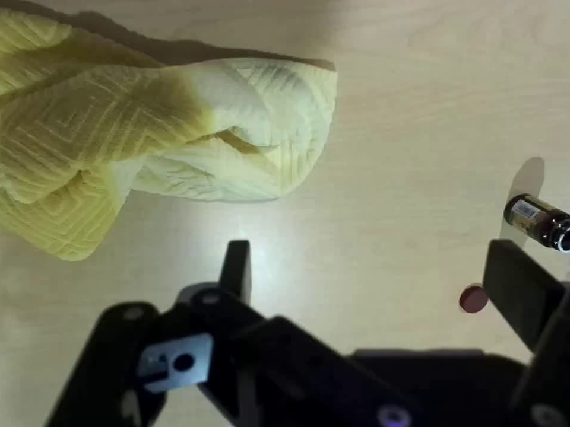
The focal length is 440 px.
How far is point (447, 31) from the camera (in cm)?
45.1
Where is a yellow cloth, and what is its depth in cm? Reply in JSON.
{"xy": [143, 131], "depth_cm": 34.7}
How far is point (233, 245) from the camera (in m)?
0.14
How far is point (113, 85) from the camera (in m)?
0.34
